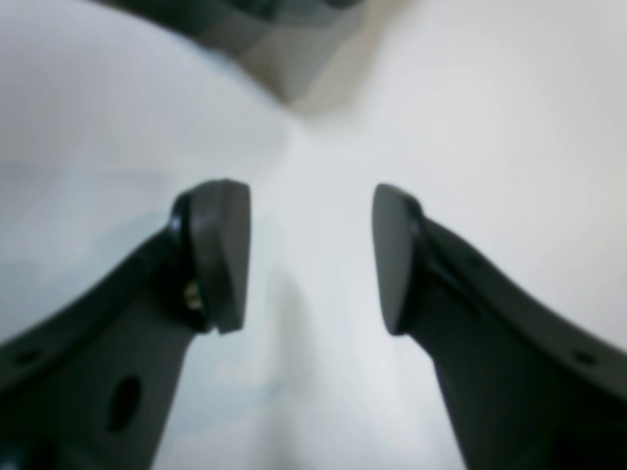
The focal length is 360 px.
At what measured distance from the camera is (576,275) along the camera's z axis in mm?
185

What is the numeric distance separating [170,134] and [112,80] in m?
0.029

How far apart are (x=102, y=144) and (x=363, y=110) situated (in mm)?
109

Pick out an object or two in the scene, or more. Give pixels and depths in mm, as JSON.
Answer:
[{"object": "t-shirt", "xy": [257, 27], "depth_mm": 144}]

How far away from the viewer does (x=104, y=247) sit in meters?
0.149

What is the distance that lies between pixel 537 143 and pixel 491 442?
15.1cm

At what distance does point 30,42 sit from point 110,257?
87 millimetres

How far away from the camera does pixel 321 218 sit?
0.161 meters

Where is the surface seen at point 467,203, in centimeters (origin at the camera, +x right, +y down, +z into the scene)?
(7.2, -1.5, 16.9)

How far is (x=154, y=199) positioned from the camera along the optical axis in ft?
0.488

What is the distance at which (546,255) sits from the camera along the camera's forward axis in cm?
18.0

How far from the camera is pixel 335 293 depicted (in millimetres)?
168

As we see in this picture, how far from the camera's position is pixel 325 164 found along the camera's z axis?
6.17 inches

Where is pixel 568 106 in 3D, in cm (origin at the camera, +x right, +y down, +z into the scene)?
(12.0, -6.1, 16.9)

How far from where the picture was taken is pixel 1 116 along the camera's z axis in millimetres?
137
